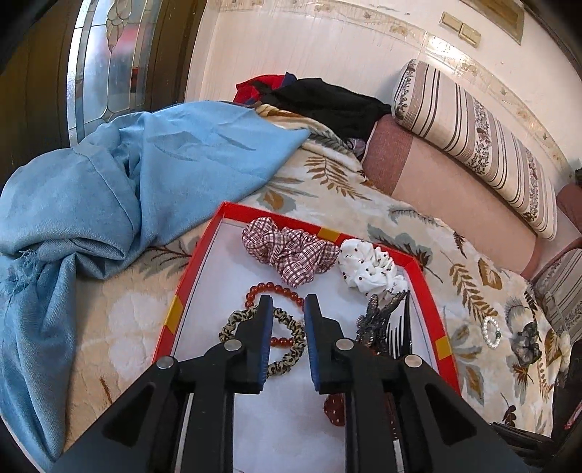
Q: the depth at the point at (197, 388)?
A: 5.5 centimetres
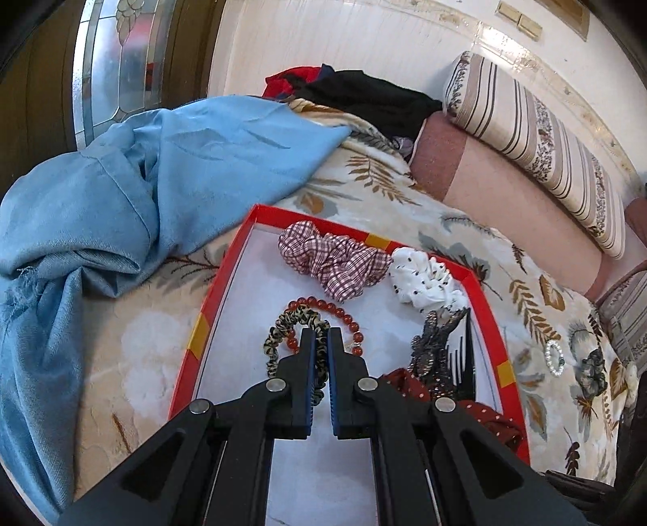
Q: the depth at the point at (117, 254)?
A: 12.7 centimetres
